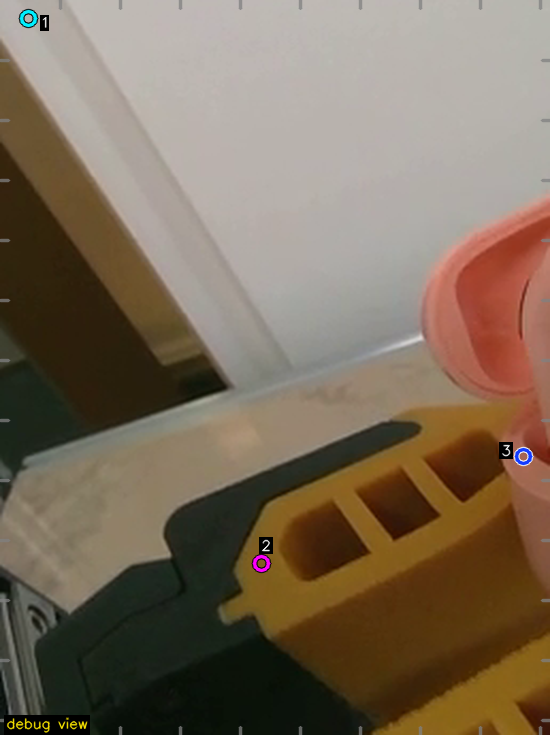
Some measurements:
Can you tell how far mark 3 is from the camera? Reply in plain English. It's about 0.101 metres away.
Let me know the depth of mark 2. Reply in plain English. Mark 2 sits about 0.116 metres away.
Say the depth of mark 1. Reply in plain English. Maybe 0.618 metres.
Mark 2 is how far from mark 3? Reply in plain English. ~0.038 metres
